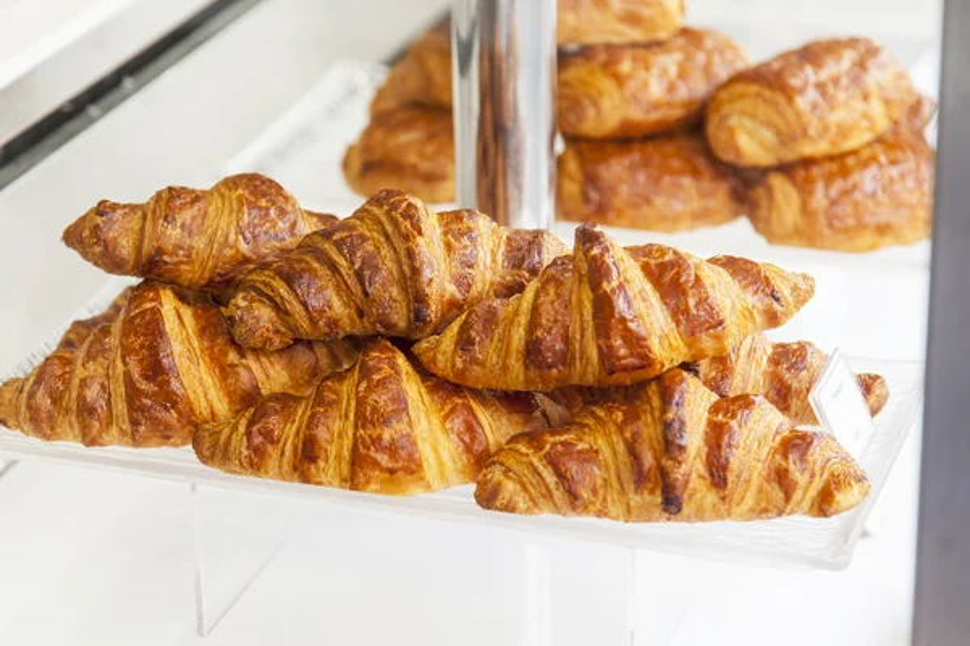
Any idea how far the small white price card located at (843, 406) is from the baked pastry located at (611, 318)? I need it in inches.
About 4.5 in, straight-line.

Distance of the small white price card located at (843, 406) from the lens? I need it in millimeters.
It's roughly 960 mm from the lens.

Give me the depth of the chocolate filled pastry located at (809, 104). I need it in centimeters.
Roughly 129.2 cm.

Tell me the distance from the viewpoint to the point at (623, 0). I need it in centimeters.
Its depth is about 133.6 cm.

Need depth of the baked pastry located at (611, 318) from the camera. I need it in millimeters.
Estimated at 908 mm.

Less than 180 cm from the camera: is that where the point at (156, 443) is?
yes

